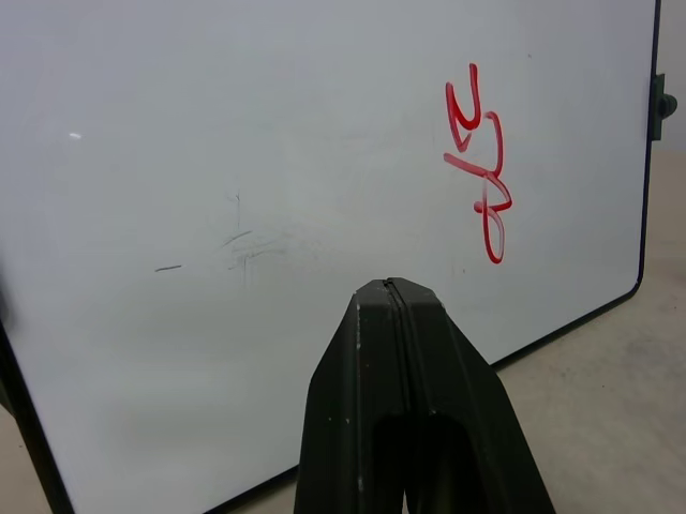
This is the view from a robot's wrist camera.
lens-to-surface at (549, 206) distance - 0.202 metres
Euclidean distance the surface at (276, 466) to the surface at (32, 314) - 0.096 metres
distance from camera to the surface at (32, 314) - 0.109 metres
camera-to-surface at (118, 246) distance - 0.115 metres
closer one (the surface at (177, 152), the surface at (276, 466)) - the surface at (177, 152)
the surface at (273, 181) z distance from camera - 0.133 metres
